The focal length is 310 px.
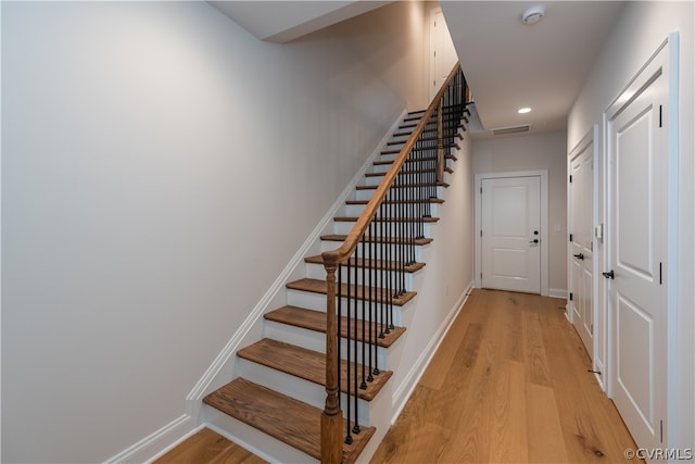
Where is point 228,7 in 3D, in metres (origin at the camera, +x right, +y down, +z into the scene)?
(-0.74, -1.40, 1.93)

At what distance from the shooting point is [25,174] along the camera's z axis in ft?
4.07

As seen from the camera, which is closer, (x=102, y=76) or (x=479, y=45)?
(x=102, y=76)

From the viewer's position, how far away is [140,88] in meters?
1.59

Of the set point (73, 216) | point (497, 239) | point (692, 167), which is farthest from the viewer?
point (497, 239)

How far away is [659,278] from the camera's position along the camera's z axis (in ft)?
4.63

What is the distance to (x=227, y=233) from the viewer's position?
2.07 metres

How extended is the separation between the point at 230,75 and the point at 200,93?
30 cm

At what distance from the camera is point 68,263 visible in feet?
4.47

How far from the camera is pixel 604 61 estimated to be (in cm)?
222

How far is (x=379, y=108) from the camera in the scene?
3.96m

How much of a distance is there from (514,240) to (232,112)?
4590 mm

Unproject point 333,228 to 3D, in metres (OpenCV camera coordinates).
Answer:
(-0.13, -0.03, 3.08)

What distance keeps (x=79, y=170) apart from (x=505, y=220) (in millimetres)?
5227

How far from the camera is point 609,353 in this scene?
2129mm

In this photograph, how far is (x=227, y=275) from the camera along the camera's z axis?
2.08 meters

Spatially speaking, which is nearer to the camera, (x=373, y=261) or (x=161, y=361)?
(x=161, y=361)

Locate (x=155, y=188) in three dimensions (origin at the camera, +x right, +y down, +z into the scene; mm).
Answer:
(-1028, -233, 1665)

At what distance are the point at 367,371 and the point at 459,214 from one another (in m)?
2.76

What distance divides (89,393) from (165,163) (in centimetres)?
117

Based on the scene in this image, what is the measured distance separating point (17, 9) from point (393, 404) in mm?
2629

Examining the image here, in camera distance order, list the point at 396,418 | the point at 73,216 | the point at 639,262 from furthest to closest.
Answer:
the point at 396,418 → the point at 639,262 → the point at 73,216

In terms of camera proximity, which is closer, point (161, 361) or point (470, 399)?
point (161, 361)
